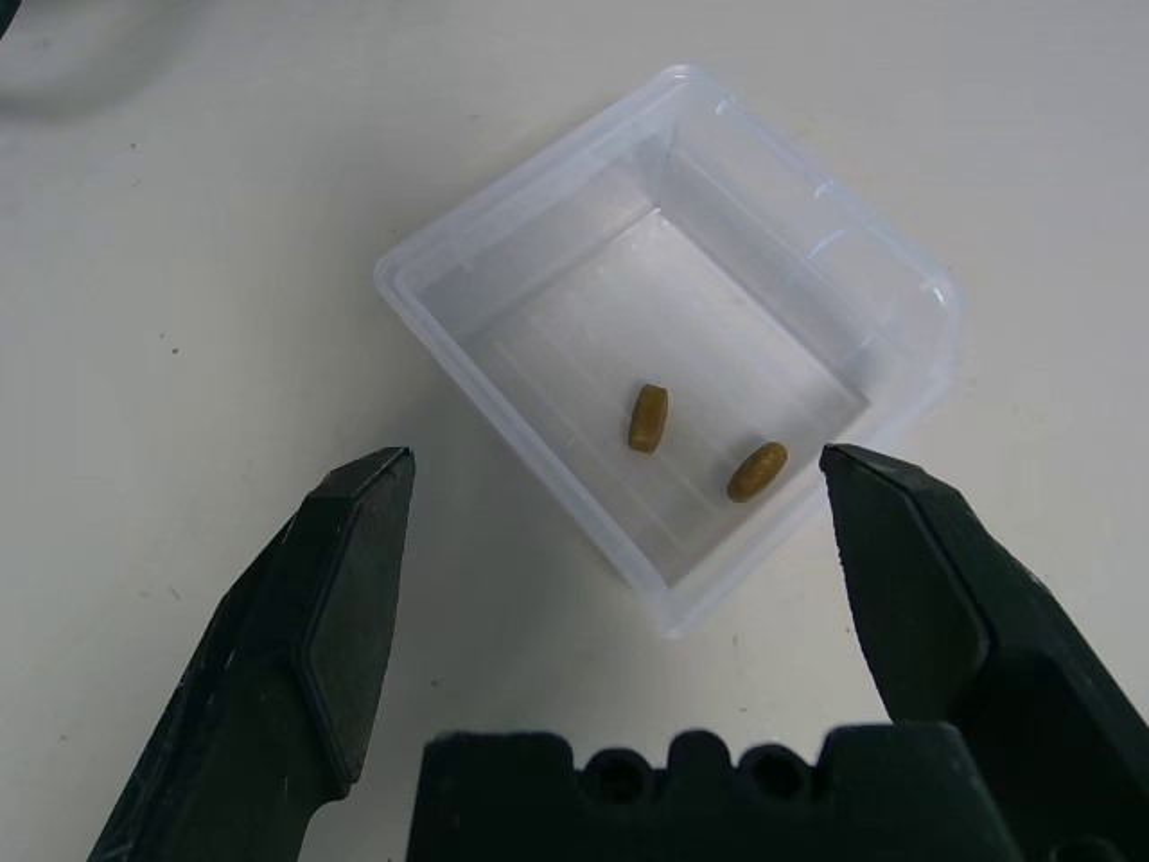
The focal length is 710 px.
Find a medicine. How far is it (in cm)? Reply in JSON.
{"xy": [650, 415], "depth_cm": 18.8}
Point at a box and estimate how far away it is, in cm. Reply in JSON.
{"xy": [665, 340], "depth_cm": 20.7}
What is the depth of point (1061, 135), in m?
0.237
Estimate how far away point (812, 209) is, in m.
0.205
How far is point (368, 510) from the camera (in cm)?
10.2
